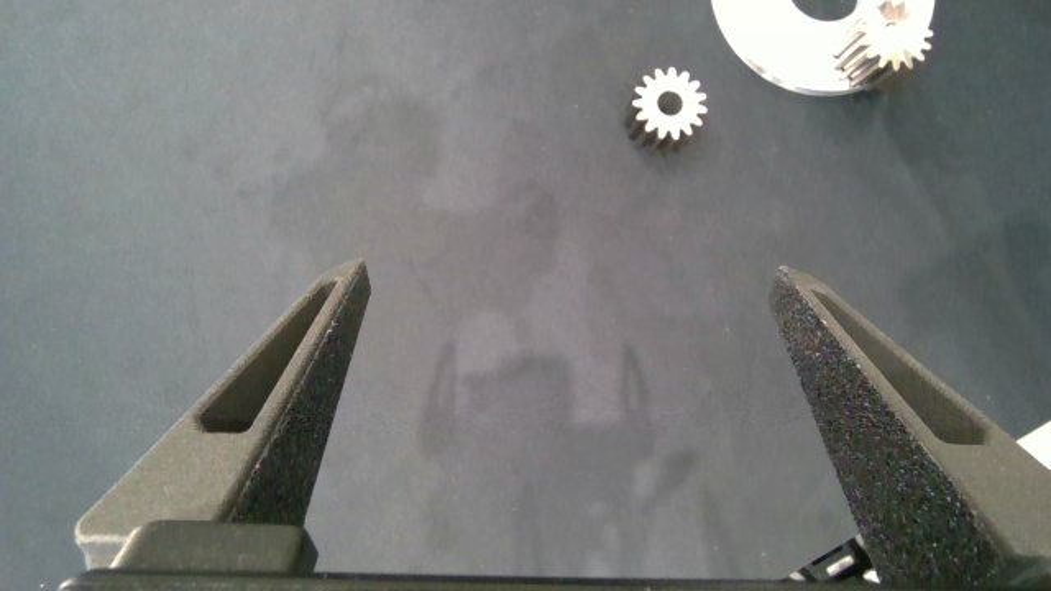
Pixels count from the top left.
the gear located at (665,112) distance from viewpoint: 31.1 centimeters
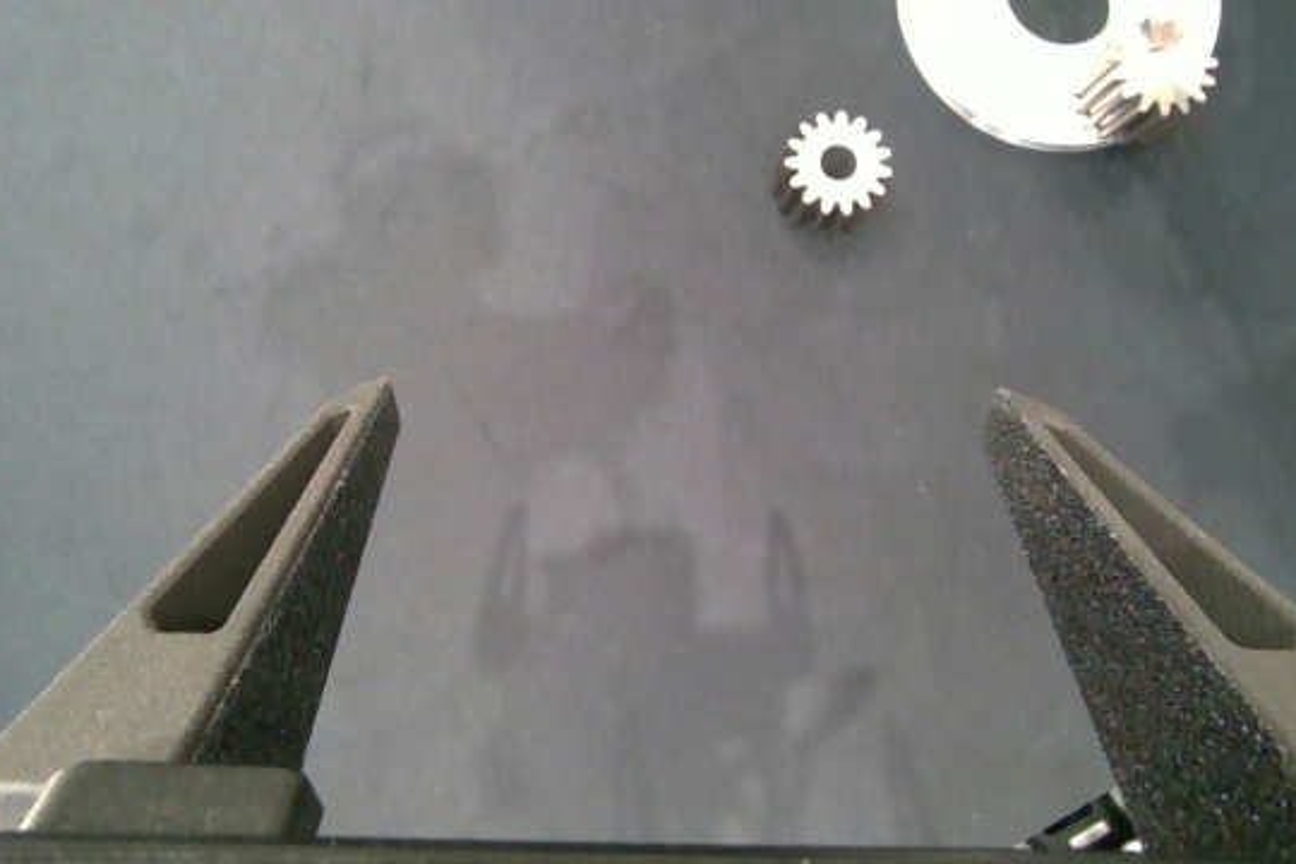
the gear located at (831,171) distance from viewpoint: 31.4 centimeters
